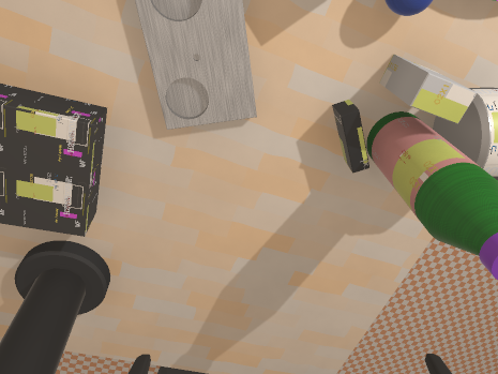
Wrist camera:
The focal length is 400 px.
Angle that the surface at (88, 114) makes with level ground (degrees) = 90
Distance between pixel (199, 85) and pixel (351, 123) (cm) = 13.5
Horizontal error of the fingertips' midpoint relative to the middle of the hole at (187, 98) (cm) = 4.7
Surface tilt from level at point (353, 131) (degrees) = 0
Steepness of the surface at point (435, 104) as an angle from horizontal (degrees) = 0
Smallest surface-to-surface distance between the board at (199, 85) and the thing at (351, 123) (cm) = 7.0
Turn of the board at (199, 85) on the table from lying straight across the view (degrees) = 83
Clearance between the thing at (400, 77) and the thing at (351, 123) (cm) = 3.0
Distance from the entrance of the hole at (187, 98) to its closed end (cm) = 0.6
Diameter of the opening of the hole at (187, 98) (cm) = 3.6
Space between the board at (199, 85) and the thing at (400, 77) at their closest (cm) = 11.4
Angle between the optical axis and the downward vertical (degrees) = 29
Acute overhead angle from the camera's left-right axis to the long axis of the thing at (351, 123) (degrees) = 72
